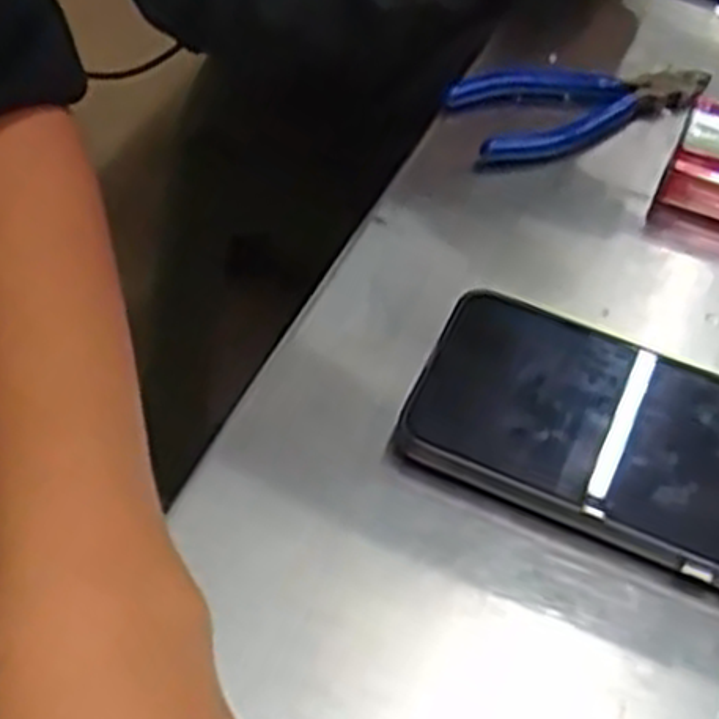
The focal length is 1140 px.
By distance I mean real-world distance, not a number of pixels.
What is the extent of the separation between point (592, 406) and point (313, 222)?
60.2 cm

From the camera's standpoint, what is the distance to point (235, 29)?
68.4 cm

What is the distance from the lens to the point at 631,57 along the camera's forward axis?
613 mm

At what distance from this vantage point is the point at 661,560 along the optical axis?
1.201ft

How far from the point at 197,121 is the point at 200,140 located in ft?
0.060

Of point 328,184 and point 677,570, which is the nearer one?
point 677,570

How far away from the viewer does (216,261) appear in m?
1.031

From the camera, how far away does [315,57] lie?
67.1cm

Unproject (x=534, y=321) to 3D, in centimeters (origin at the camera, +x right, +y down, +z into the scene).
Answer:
(6.4, -1.4, 41.8)

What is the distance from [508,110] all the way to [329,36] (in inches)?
6.60

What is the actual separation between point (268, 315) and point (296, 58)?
14.93 inches

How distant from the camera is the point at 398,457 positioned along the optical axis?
391 mm

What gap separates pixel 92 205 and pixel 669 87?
0.942 feet

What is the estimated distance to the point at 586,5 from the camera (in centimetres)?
55.8

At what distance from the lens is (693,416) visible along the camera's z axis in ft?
1.302

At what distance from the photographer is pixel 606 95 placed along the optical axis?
0.516m

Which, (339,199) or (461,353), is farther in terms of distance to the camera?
(339,199)

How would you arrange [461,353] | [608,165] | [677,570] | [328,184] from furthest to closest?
[328,184] → [608,165] → [461,353] → [677,570]

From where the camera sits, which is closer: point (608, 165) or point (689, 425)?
point (689, 425)

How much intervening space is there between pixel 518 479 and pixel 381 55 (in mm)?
348

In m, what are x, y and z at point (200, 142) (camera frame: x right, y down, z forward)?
(-0.138, -0.189, 0.978)

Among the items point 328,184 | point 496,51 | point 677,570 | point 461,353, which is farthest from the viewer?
point 328,184

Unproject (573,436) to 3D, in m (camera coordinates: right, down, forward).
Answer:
(0.071, 0.025, 0.386)
